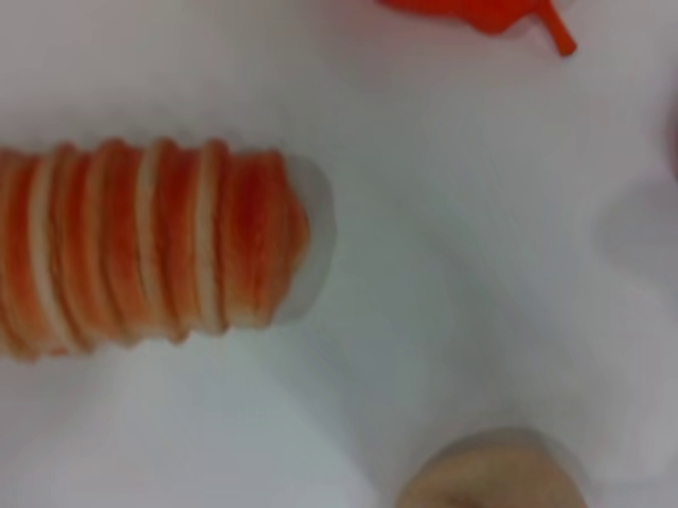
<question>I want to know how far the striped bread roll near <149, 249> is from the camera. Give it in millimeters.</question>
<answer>174 mm</answer>
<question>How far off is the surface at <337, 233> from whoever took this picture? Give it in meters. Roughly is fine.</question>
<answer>0.21 m</answer>
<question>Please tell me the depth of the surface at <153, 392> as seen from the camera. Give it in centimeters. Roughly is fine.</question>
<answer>21 cm</answer>
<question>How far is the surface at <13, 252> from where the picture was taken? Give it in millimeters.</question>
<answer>176 mm</answer>
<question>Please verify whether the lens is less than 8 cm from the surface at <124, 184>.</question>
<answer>no</answer>
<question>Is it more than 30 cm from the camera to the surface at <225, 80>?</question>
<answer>no</answer>
